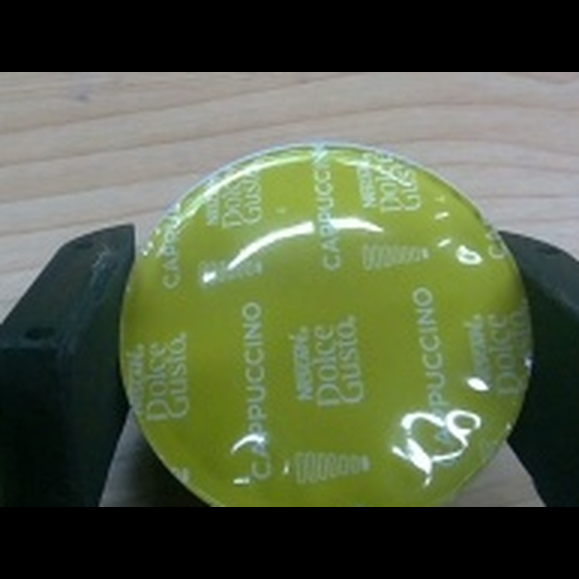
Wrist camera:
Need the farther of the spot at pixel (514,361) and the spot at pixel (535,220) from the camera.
The spot at pixel (535,220).
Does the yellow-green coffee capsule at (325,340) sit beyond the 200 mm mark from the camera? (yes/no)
No.
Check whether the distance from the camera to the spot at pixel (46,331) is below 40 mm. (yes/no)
No.
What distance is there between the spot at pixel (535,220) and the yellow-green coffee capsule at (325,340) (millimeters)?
88 mm.
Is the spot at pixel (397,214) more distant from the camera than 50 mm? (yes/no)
Yes.
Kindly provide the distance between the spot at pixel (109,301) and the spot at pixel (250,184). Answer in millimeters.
23 mm.
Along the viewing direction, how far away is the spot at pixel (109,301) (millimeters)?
80 mm.
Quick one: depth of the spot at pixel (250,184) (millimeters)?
82 mm.
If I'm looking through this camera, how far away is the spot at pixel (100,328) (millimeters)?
77 mm.
